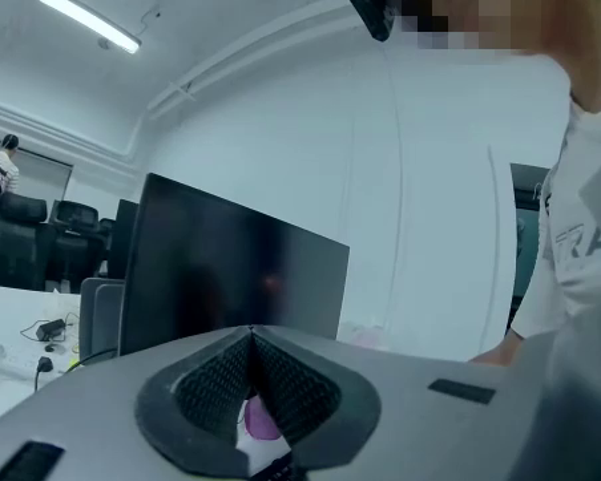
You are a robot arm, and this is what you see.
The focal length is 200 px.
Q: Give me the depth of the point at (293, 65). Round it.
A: The estimated depth of the point at (293, 65) from the camera is 156 cm.
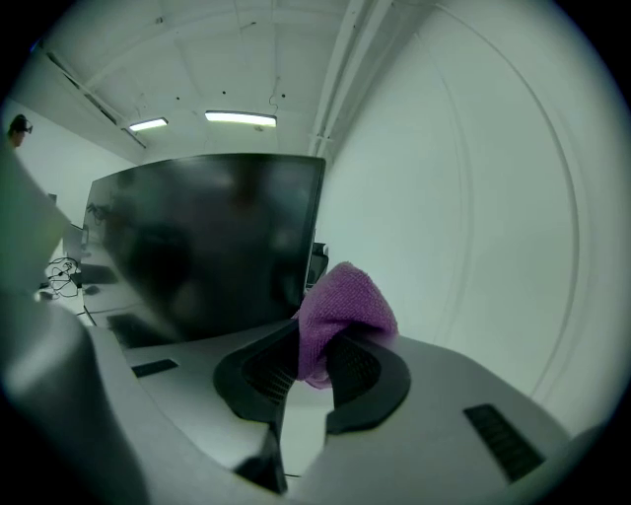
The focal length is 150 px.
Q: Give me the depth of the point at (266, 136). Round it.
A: The estimated depth of the point at (266, 136) from the camera is 270 cm.
